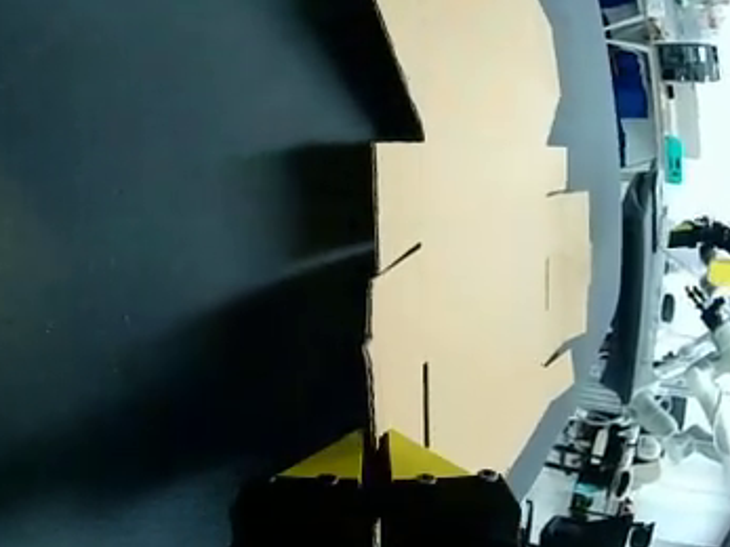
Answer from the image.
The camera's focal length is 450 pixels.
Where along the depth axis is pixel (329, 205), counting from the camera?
Looking through the camera, pixel (329, 205) is about 14.1 cm away.
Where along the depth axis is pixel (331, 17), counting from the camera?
Looking through the camera, pixel (331, 17) is about 13.4 cm away.
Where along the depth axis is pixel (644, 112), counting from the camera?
Looking through the camera, pixel (644, 112) is about 342.6 cm away.
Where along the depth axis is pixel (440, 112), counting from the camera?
Looking through the camera, pixel (440, 112) is about 17.5 cm away.
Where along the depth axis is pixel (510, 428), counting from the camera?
Looking through the camera, pixel (510, 428) is about 26.0 cm away.
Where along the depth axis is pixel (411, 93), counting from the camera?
Looking through the camera, pixel (411, 93) is about 15.9 cm away.
